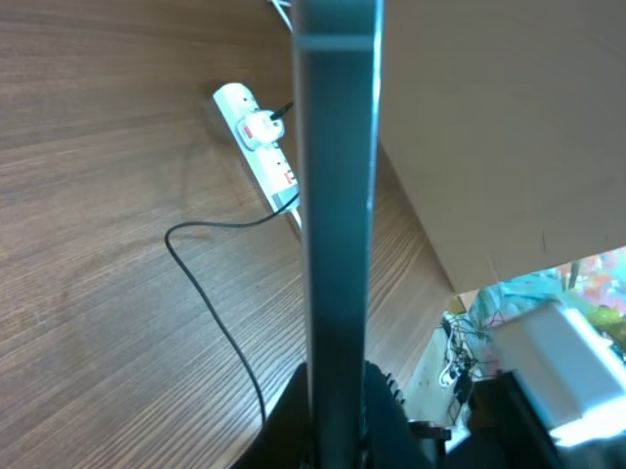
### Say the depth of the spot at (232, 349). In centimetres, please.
The z-distance from the camera to the spot at (232, 349) is 51.6 centimetres.

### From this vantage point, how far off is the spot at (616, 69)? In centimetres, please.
The spot at (616, 69) has a depth from the camera of 68.6 centimetres.

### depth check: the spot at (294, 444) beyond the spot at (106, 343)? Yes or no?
No

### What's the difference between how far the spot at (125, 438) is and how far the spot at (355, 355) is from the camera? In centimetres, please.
Along the optical axis, the spot at (125, 438) is offset behind the spot at (355, 355) by 34.0 centimetres.

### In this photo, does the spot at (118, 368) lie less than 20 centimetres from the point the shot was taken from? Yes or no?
No

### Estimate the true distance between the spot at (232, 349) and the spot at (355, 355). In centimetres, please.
As the crow flies, the spot at (232, 349) to the spot at (355, 355) is 47.9 centimetres.

